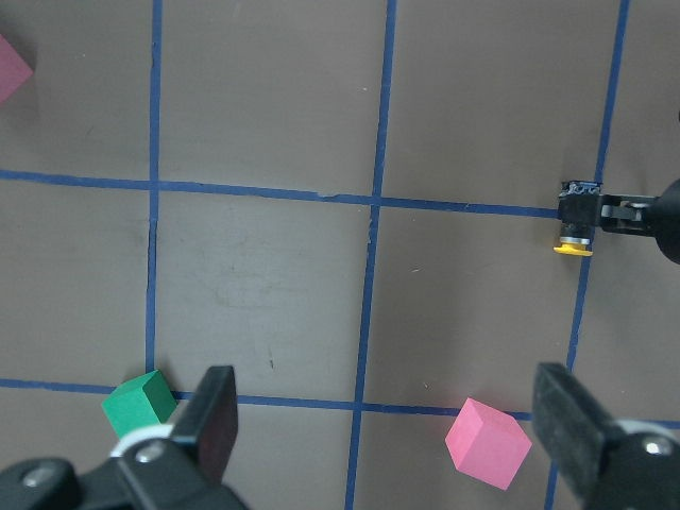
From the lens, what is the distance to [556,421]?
0.419 ft

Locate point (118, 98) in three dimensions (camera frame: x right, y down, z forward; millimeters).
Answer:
(-239, -161, 515)

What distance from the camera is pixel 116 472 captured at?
3.71 inches

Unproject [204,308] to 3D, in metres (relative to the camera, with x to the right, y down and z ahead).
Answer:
(-0.159, 0.061, 0.551)

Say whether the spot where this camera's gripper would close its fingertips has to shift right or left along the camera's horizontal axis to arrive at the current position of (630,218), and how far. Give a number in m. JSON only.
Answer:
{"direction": "right", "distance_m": 0.219}

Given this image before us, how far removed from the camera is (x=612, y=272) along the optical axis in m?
0.55

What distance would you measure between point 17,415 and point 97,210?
25.8 centimetres

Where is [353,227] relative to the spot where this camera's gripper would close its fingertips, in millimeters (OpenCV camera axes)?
(-6, -66, 381)

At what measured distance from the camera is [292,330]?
55.7 centimetres

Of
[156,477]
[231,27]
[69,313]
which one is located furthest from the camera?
[69,313]

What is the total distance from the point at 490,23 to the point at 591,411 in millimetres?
491

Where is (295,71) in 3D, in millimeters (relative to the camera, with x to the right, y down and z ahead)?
(-55, -188, 515)

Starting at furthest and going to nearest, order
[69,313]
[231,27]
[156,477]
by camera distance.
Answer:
[69,313] → [231,27] → [156,477]

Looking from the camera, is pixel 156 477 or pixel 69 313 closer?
pixel 156 477

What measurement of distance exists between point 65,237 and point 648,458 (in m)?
0.57

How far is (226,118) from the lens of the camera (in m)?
0.52

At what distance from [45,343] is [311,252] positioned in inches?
12.42

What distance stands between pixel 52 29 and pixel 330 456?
549 millimetres

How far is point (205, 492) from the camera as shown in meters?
0.08

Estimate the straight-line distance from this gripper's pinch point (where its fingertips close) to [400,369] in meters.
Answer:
0.42

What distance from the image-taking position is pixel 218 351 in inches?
21.98

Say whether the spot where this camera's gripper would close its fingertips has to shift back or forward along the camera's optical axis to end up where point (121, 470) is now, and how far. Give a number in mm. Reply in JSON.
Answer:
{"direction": "back", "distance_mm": 65}

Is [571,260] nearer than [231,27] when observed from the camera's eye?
No

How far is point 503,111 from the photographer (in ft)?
1.72

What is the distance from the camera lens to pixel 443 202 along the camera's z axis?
0.54 meters

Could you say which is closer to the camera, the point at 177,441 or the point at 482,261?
the point at 177,441

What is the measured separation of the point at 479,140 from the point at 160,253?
14.34 inches
